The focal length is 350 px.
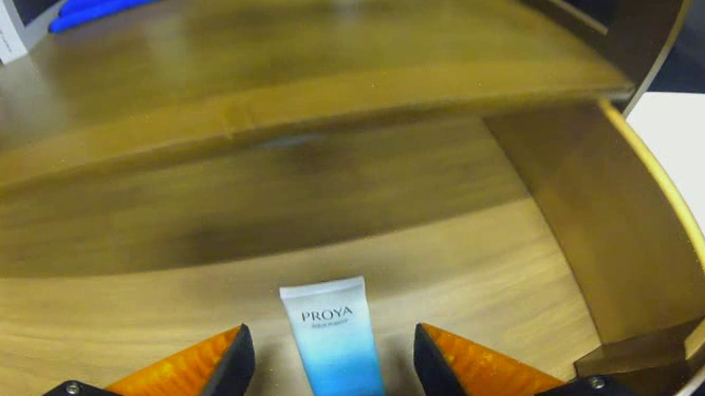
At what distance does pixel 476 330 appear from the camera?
0.18 meters

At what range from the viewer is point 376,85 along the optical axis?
12.1 centimetres

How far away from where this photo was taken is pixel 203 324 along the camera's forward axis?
178mm

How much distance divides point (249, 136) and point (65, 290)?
213mm

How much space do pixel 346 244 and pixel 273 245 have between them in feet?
0.15

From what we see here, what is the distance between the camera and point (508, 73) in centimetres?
13.0

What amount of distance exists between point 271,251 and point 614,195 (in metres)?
0.21

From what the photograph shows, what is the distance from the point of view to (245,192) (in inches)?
9.16

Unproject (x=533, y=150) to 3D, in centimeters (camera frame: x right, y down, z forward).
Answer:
(12.9, -3.7, 22.0)

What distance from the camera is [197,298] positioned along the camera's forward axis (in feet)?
0.61

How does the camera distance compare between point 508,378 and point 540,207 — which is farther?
point 540,207

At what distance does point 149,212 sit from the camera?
0.721 feet

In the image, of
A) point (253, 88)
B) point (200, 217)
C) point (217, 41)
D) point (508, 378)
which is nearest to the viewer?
point (508, 378)

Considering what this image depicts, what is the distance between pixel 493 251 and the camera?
0.21 meters

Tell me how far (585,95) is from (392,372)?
190 mm

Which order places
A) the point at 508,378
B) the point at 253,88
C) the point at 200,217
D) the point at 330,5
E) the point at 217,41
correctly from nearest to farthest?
the point at 508,378 < the point at 253,88 < the point at 217,41 < the point at 330,5 < the point at 200,217

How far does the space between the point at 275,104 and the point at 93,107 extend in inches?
3.42

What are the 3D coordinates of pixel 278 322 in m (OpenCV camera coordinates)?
(-0.041, 0.082, 0.182)

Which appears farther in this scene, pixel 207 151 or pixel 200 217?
pixel 200 217

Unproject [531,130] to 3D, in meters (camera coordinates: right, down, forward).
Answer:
(0.126, -0.053, 0.216)

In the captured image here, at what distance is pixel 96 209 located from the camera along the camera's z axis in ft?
0.72

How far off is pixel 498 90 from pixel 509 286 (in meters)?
0.14
